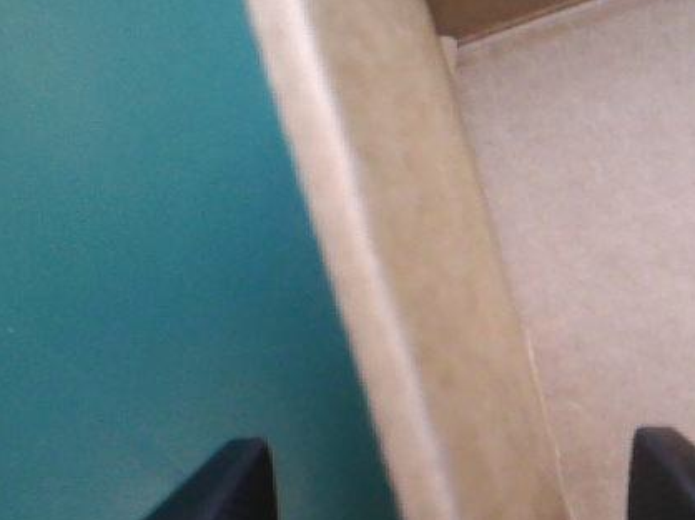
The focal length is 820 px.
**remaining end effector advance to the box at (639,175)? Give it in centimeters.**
5.3 centimeters.

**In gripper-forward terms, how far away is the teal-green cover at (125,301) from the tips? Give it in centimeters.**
5.7 centimeters.

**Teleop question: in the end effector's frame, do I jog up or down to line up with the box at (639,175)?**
Up.

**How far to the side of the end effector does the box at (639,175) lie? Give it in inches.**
Right 1.4 inches.

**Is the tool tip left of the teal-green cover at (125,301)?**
Nope.

